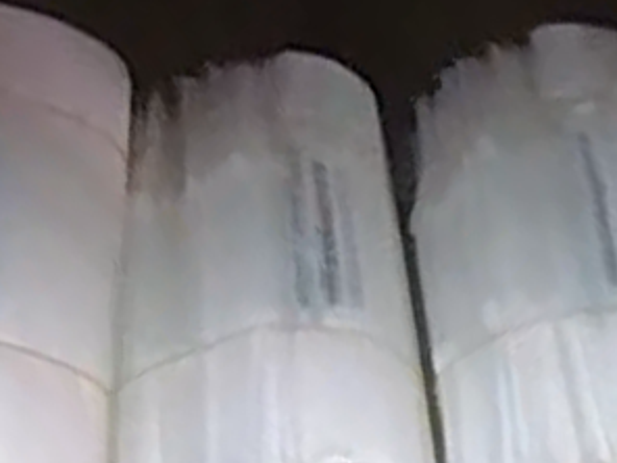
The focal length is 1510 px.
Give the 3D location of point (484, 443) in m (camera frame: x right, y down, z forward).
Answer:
(0.070, 0.084, 0.596)

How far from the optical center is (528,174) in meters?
0.667

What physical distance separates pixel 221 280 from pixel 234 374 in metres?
0.053

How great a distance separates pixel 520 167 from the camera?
0.674 meters

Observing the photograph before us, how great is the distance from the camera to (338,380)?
610 mm

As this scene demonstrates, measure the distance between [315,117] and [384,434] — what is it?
0.186m

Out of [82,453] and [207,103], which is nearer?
[82,453]

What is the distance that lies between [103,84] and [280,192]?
103mm

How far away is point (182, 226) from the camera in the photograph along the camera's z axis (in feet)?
2.246

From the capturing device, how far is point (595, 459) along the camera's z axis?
56.7 centimetres

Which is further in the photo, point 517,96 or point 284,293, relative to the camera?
point 517,96

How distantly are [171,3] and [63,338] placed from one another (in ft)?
1.217

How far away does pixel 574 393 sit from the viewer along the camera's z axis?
580 millimetres

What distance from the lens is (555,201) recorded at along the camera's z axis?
652 millimetres

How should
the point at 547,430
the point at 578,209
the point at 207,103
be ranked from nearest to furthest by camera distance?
the point at 547,430
the point at 578,209
the point at 207,103

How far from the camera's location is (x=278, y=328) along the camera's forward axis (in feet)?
2.043

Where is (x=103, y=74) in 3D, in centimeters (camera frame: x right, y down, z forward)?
(-9.5, -7.3, 70.3)

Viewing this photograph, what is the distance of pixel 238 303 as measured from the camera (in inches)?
25.03

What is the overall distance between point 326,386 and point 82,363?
0.102 m

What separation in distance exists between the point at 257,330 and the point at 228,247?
0.172 ft

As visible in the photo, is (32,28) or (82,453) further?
(32,28)

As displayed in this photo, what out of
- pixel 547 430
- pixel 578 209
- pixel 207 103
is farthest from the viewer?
pixel 207 103

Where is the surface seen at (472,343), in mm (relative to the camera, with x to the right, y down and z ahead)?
(68, 46, 625)
